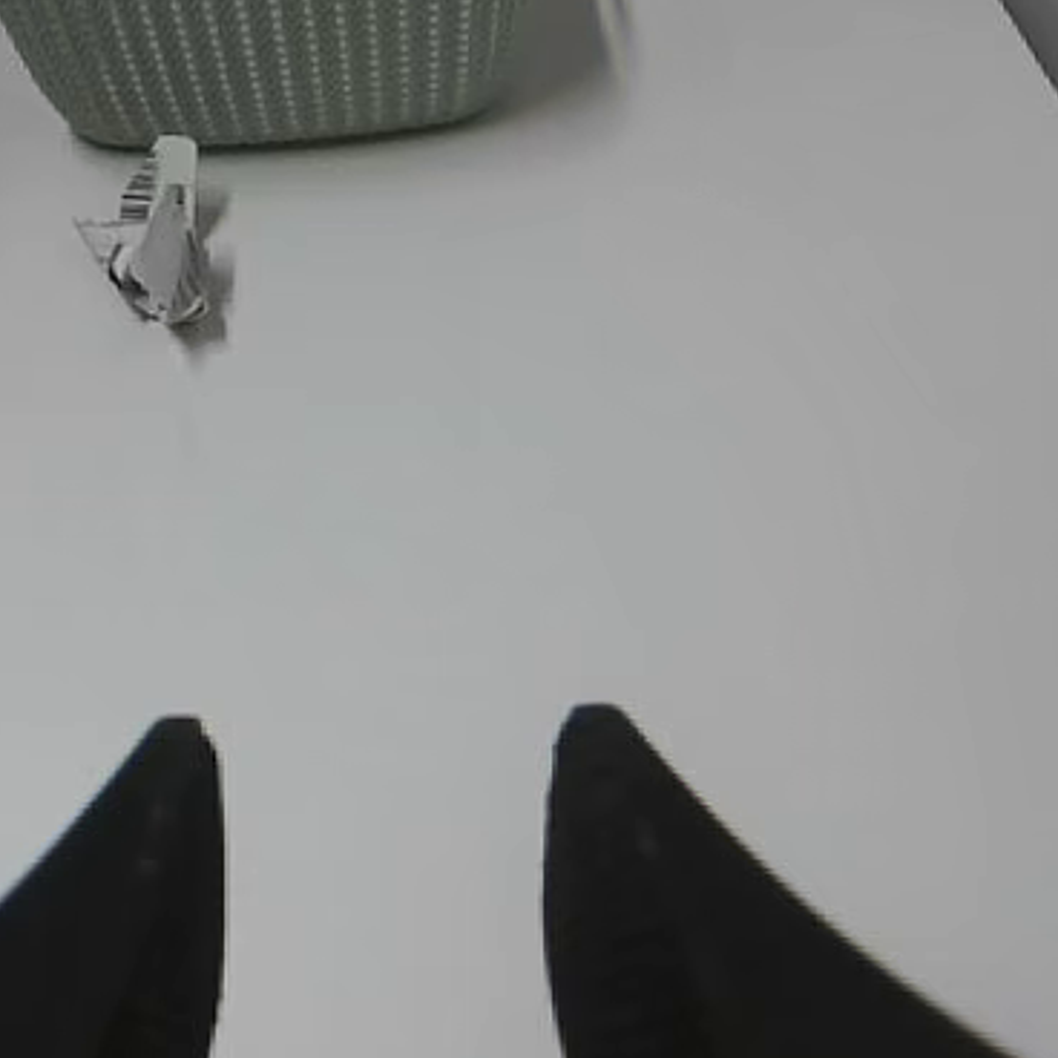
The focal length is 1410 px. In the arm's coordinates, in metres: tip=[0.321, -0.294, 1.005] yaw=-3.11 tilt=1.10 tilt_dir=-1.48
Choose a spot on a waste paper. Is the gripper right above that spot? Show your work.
Waste paper: pixel (159, 237)
Spot straight below the gripper: below the picture
Error right in the picture ≈ -0.090 m
Error up in the picture ≈ 0.299 m
Picture right, in the arm's axes = (cos(yaw), sin(yaw)) = (cos(-3.11), sin(-3.11)) = (-1.000, -0.032)
Picture up, in the arm's axes = (-sin(yaw), cos(yaw)) = (0.032, -1.000)
Move = error right × picture right + error up × picture up = -0.090 × (-1.000, -0.032) + 0.299 × (0.032, -1.000) = (0.100, -0.296) m
New position = tip + move = (0.321, -0.294) + (0.100, -0.296) = (0.421, -0.590) m
Length of the move = √(0.100² + (-0.296)²) = 0.312 m
Lined up (within 0.02 m)? 0.312 ≥ 0.02, so no
